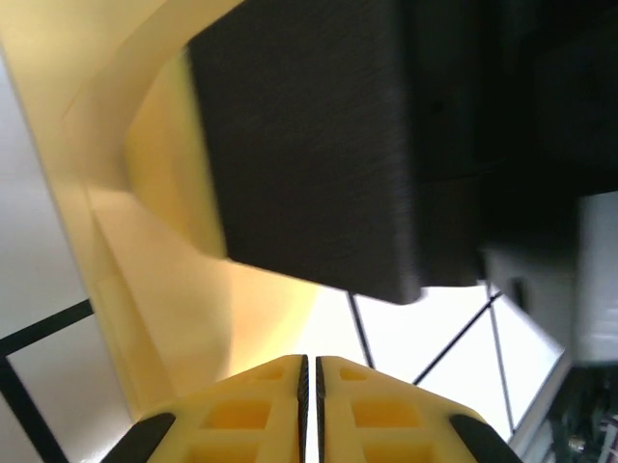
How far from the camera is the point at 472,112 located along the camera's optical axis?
6.1 cm

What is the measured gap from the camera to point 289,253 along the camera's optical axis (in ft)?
0.214

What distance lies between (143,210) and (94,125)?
0.023m

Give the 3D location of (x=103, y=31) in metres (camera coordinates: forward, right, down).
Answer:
(0.092, -0.049, -0.049)

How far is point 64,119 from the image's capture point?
8.7cm

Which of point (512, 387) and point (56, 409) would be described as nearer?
point (56, 409)

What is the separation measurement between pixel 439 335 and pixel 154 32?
17.3 cm

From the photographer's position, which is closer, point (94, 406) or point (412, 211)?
point (412, 211)

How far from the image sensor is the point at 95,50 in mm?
91

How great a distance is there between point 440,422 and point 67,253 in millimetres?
87

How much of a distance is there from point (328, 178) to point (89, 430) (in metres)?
0.087

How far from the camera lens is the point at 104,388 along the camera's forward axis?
0.312ft

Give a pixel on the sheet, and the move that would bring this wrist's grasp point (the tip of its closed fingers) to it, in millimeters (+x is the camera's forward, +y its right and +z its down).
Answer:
[146,242], offset (6, -44, -32)

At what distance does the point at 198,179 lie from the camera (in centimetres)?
6.5

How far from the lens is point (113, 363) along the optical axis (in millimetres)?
96

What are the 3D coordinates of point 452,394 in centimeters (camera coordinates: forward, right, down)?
(19.9, 7.6, 8.4)

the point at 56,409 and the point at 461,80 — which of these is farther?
the point at 56,409

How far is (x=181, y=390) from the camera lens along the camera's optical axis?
0.108 m
